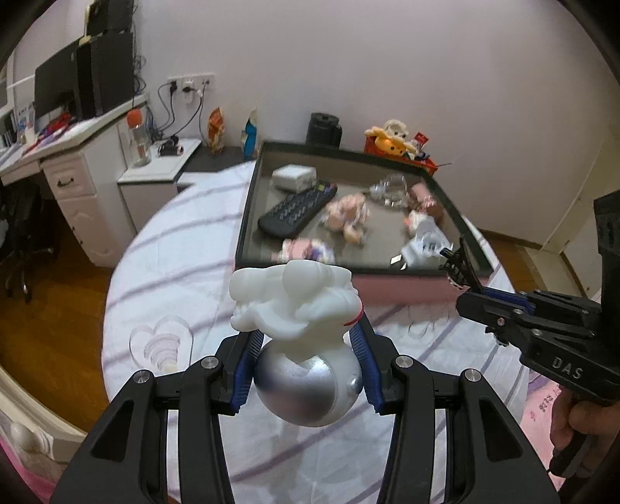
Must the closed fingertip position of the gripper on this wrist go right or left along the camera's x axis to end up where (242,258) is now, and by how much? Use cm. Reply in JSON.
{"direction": "left", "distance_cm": 4.7}

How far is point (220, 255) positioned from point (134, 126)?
2.965ft

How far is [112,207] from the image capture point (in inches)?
29.89

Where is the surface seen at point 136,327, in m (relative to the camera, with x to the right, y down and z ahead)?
(-0.153, 0.066, 0.171)

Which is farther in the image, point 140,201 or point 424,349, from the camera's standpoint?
point 140,201

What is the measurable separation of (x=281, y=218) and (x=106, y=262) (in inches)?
47.04

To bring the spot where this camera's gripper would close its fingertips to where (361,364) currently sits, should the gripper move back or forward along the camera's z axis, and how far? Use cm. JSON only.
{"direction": "back", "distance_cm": 4.5}

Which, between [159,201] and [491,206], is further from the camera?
[491,206]

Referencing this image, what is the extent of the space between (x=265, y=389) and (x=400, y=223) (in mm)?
307

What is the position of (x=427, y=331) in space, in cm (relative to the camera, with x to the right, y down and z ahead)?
(12.8, 8.0, 21.7)

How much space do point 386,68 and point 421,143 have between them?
0.429 metres

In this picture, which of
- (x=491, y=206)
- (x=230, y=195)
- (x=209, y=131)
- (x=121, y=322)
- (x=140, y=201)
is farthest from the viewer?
(x=491, y=206)

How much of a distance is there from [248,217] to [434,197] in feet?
0.940

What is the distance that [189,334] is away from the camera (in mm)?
180

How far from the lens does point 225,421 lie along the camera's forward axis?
0.140m

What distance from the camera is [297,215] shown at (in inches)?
10.59

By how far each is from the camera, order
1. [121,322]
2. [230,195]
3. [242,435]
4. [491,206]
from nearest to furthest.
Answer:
[242,435] → [121,322] → [230,195] → [491,206]

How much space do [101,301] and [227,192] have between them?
3.484ft

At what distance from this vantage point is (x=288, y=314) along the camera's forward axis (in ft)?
0.241

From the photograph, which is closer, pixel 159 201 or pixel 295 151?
pixel 295 151

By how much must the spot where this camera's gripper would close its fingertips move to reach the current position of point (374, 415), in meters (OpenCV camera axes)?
(0.057, 0.096, 0.027)

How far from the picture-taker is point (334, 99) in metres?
0.944

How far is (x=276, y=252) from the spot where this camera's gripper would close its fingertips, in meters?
0.132

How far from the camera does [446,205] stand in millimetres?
304

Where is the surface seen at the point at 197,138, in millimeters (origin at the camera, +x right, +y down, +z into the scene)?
(-547, -592, 1030)

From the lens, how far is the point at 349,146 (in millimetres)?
1130

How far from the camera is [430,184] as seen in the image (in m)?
0.344
